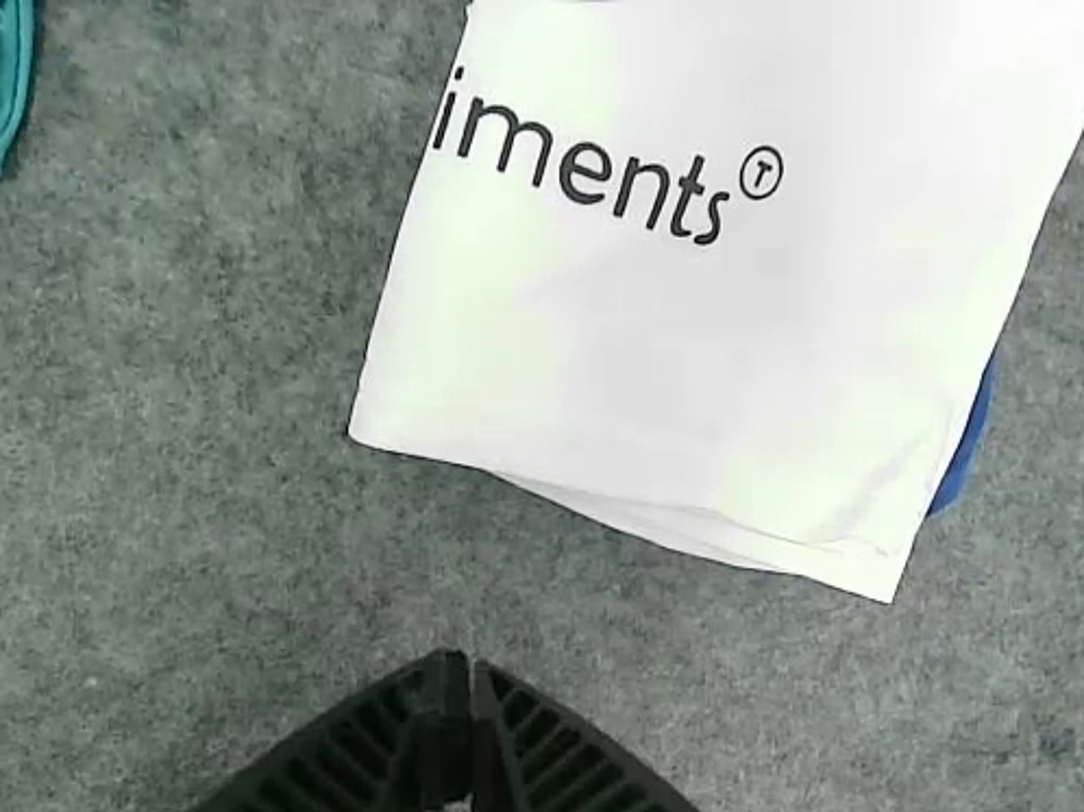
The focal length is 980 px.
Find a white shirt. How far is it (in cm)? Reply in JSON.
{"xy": [732, 286], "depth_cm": 23.0}
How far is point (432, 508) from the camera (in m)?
0.26
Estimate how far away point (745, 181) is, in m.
0.23
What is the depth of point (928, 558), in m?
0.29
